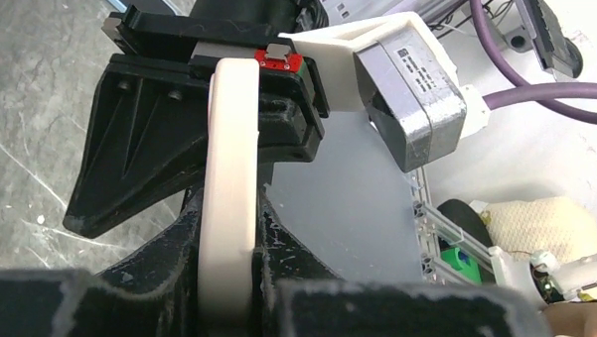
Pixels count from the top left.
Taking the spot at pixel (x=292, y=211) as the reference, the spot at pixel (x=546, y=255) is farther away by thirty-seven centimetres.
The spot at pixel (x=162, y=242) appears at a camera distance of nine centimetres.
The distance separating the spot at pixel (x=546, y=255) and the spot at pixel (x=253, y=289) is roughly one hundred seven centimetres.
